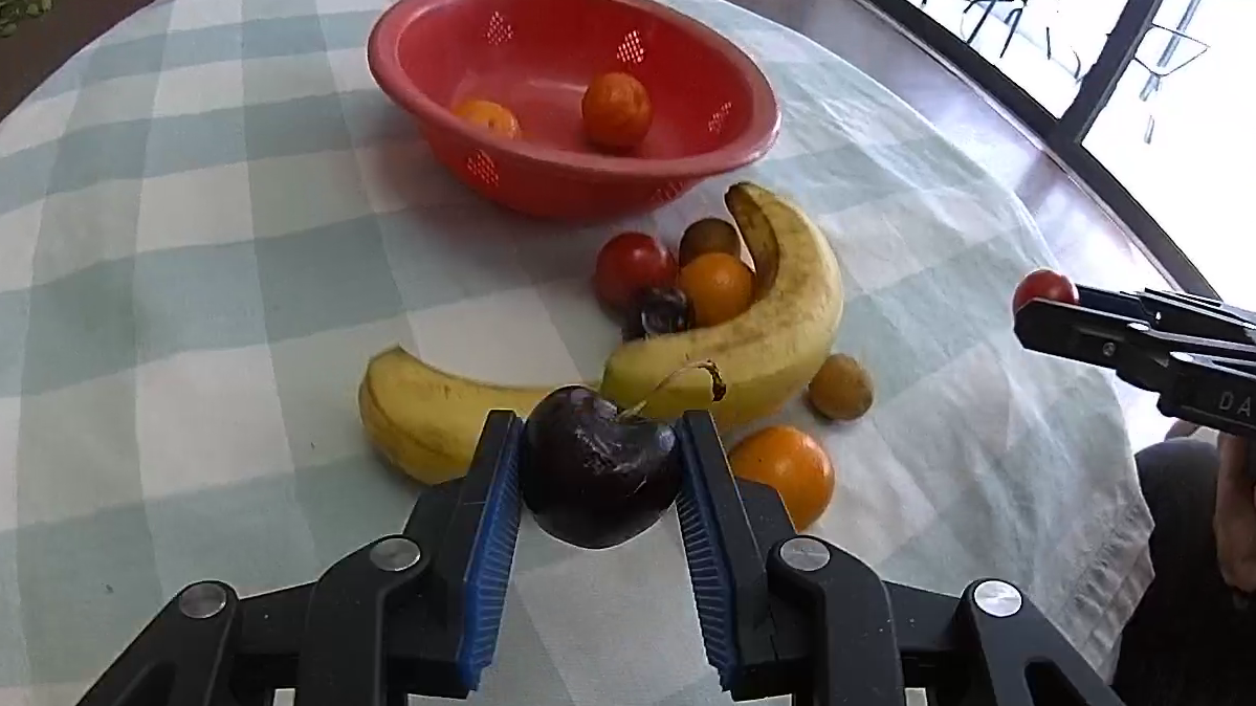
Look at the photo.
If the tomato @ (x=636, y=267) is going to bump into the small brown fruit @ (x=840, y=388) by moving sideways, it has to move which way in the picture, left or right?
Right.
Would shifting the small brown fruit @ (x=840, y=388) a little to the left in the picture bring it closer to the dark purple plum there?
Yes.
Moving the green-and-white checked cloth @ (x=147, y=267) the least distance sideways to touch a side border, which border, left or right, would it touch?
Left.
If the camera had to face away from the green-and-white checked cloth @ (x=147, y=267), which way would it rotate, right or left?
Right.
